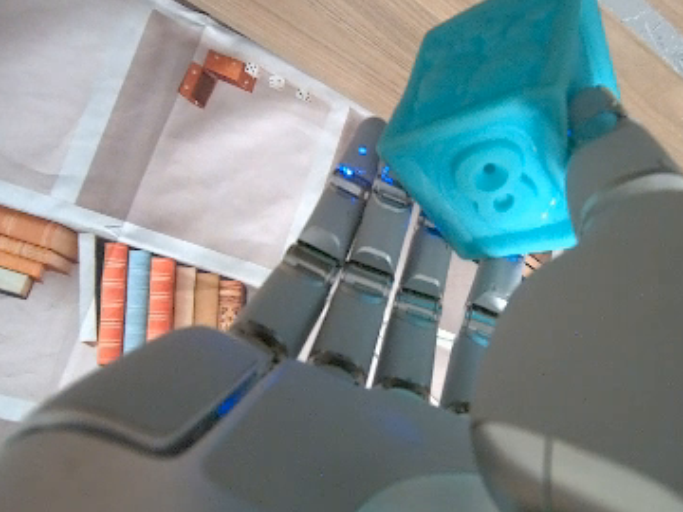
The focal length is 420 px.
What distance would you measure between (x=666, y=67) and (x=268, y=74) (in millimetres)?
354

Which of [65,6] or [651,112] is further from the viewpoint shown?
[65,6]

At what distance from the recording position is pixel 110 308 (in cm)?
41.3

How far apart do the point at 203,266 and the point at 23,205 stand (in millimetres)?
142

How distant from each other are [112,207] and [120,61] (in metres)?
0.123

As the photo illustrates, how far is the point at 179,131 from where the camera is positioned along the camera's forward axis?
17.33 inches

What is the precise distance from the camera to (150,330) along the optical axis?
1.361 ft

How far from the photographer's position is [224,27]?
45.8 cm

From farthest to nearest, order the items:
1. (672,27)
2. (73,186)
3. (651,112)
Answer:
(73,186), (651,112), (672,27)

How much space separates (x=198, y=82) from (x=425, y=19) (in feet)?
0.755

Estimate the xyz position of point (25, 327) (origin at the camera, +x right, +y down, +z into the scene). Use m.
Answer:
(-0.254, 0.057, 0.403)

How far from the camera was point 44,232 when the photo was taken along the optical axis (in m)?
0.414

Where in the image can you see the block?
(501, 116)

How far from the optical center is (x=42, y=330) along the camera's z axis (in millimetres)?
405

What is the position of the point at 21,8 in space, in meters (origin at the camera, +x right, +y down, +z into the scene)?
(-0.261, -0.190, 0.433)

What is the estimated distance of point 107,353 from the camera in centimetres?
40.9

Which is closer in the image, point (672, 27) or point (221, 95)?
point (672, 27)

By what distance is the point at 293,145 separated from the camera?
0.456m
